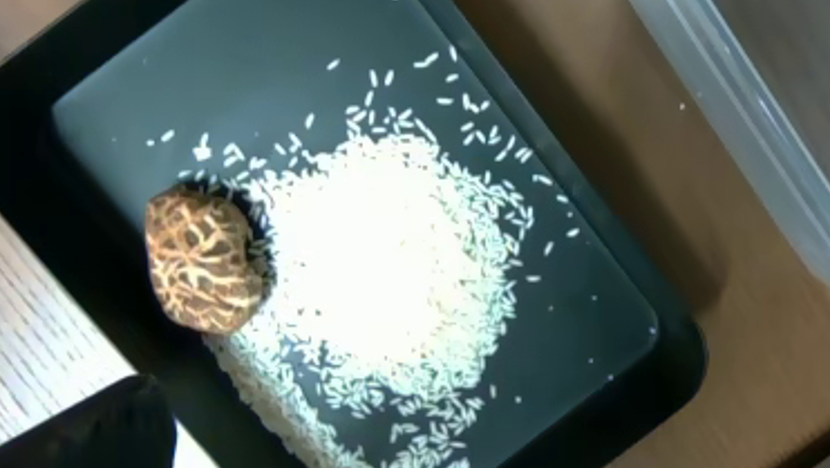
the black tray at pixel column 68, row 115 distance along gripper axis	22 cm
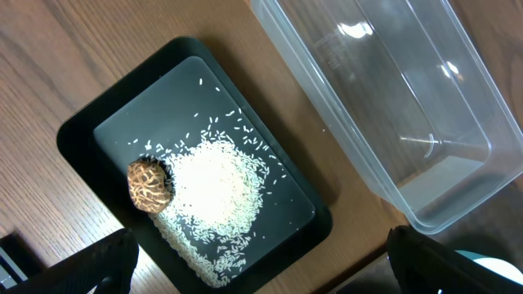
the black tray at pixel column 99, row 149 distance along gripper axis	21 cm
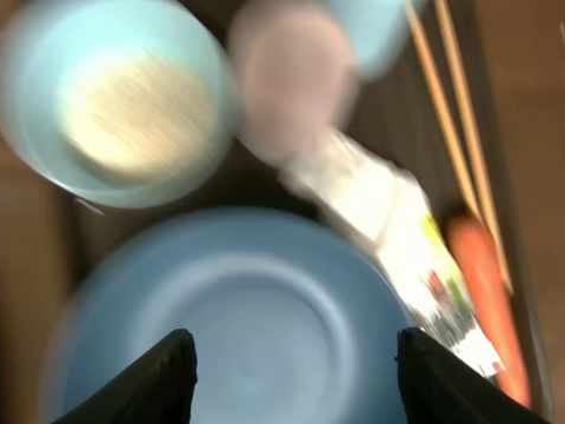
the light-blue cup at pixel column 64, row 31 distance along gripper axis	17 cm
